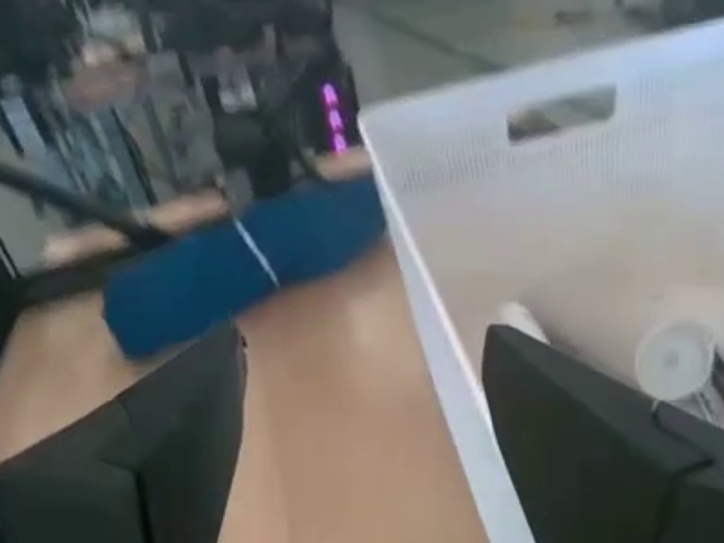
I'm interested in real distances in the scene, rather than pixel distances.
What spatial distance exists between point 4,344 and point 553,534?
28.98 inches

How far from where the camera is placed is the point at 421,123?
0.425 m

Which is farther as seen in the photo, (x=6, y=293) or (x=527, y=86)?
(x=6, y=293)

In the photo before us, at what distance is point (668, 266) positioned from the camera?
507 millimetres

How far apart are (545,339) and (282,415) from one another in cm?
22.0

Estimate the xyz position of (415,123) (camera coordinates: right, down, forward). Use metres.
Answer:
(0.038, -0.107, 0.424)

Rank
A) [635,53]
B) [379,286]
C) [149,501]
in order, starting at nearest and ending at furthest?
[149,501], [635,53], [379,286]

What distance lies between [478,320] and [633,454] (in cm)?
44.0

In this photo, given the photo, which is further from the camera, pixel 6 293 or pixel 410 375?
pixel 6 293

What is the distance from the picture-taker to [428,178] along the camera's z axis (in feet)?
1.452

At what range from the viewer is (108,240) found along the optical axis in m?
0.804

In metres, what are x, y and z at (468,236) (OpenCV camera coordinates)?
(0.083, -0.027, 0.469)

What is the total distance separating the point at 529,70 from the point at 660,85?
9.9 cm

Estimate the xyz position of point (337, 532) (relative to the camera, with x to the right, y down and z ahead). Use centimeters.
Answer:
(-1.7, 17.6, 39.8)

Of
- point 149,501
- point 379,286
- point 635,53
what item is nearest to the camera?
point 149,501

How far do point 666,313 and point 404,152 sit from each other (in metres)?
0.262

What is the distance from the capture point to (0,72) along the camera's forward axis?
6.315ft

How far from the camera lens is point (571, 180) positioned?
1.512 feet

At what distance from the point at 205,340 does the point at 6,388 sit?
61.2 centimetres

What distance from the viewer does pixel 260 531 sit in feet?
1.332

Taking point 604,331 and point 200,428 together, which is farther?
point 604,331

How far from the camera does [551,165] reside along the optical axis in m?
0.452

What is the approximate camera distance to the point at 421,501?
1.342ft
